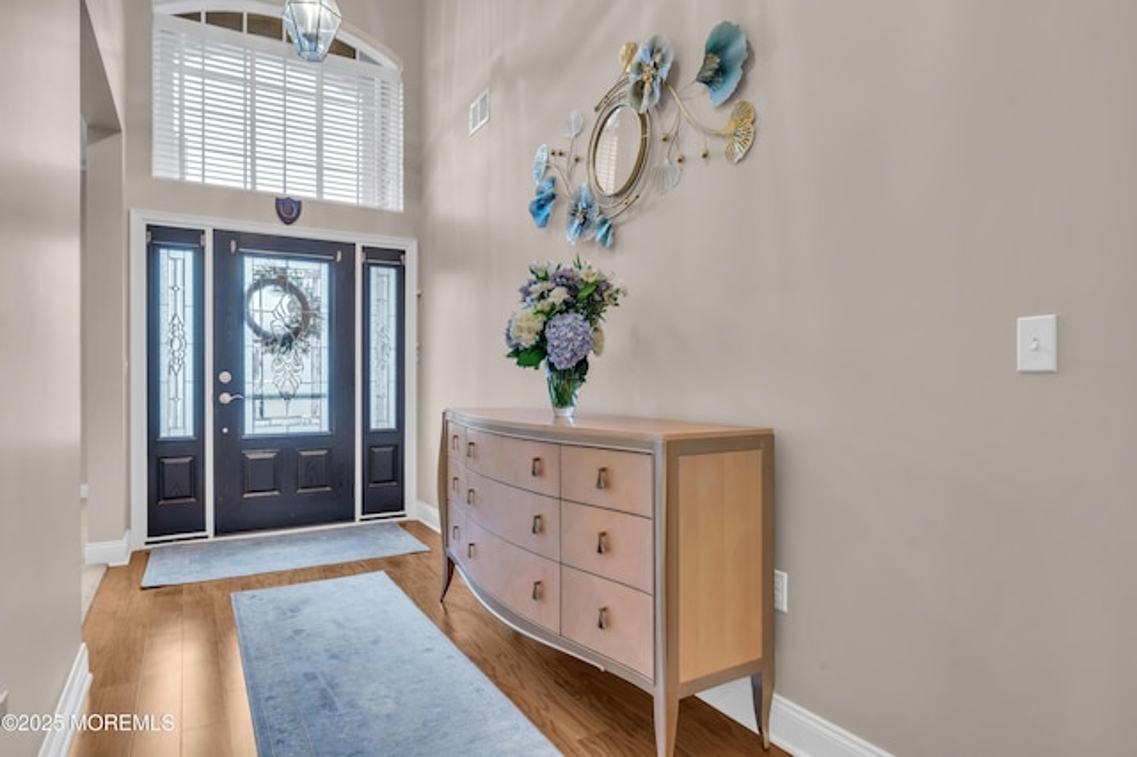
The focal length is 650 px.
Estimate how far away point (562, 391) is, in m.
2.574
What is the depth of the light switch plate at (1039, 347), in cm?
142.8
